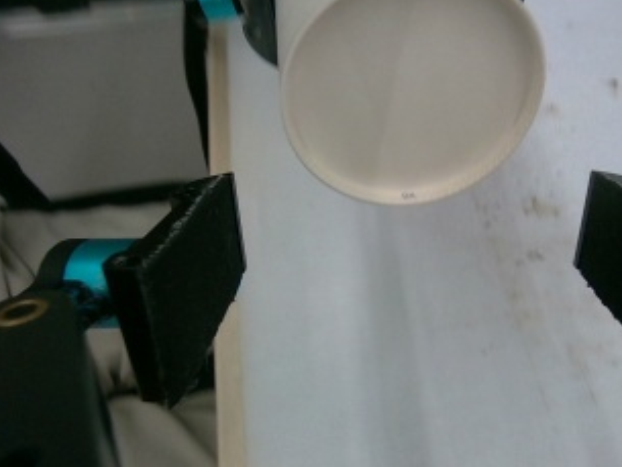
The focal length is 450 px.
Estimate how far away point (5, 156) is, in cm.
50.1
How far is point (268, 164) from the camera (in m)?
0.277
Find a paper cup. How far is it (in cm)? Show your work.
Location: (412, 52)
Endpoints: (282, 90), (541, 90)
Apparent span = 541 - 282 = 259 px
Real span ≈ 6.7 cm
Depth = focal length * real span / apparent span = 450 * 6.7 / 259 = 11.6 cm
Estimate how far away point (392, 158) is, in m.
0.125
